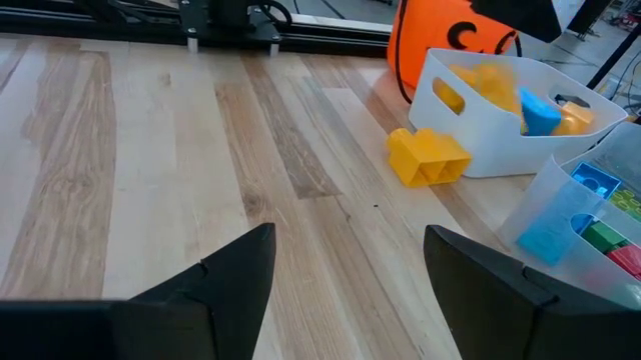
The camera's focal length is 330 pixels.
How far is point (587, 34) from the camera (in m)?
4.761
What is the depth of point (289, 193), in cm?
26.8
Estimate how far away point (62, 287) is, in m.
0.177
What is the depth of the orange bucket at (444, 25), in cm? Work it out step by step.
True span ≈ 13.8 cm
Edge pixels: (401, 44), (510, 44)
Span in the image = 510 - 401 = 109 px
Distance from the camera = focal length * true span / span in the image = 330 * 13.8 / 109 = 41.8 cm
